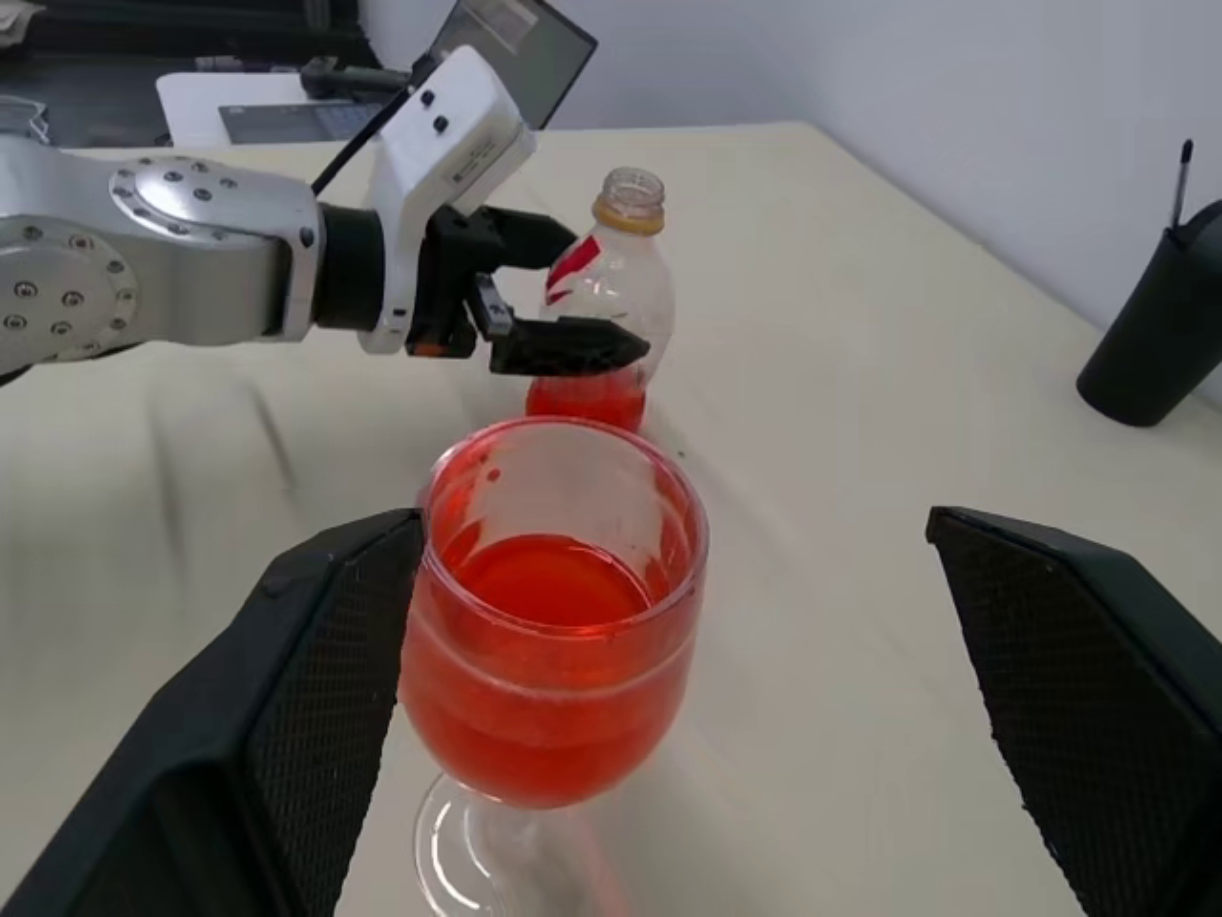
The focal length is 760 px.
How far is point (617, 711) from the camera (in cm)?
15.6
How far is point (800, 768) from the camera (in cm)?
29.4
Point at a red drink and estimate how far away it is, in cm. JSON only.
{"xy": [548, 631], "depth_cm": 14.2}
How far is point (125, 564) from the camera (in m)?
0.31
